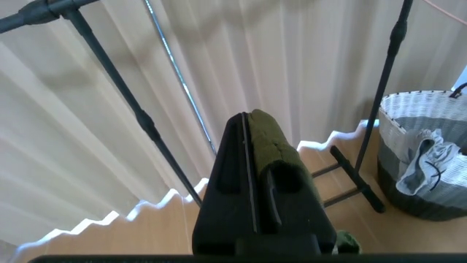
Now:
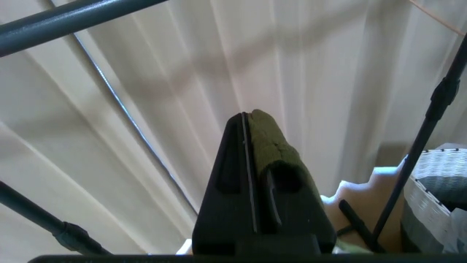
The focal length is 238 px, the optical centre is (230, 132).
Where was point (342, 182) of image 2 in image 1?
[333, 132]
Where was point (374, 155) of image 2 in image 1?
[359, 108]
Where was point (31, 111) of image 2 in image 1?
[103, 50]
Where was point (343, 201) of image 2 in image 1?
[333, 146]
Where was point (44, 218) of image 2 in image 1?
[135, 105]
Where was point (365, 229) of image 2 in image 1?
[349, 166]
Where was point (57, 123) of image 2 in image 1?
[118, 61]
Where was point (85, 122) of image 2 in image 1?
[136, 63]
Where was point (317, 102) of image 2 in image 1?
[311, 54]
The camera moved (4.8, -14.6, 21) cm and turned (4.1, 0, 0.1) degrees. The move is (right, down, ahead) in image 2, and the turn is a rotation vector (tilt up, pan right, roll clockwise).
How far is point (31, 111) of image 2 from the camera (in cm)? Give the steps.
Same point in image 1: (103, 50)
Lens distortion: small
Corrected for the turn = (103, 50) rotated by (-4.1, 0, -0.1) degrees = (106, 69)
Parallax in x = 106 - 31 = 75 px
Pixels from centre = 106 - 230 = -124 px
Depth = (focal length * move right - pixels from centre * move ahead) / parallax = (238 * 4.8 - (-124) * 21) / 75 = (1142.4 - (-2604)) / 75 = 3746.4 / 75 = 50.0 cm
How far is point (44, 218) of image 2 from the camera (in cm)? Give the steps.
Same point in image 1: (135, 105)
Lens distortion: small
Corrected for the turn = (135, 105) rotated by (-4.1, 0, -0.1) degrees = (135, 122)
Parallax in y = 122 - 218 = -96 px
Pixels from centre = 122 - 132 = -10 px
Depth = (focal length * move down - pixels from centre * move ahead) / parallax = (238 * (-14.6) - (-10) * 21) / (-96) = (-3474.8 - (-210)) / (-96) = -3264.8 / (-96) = 34.0 cm
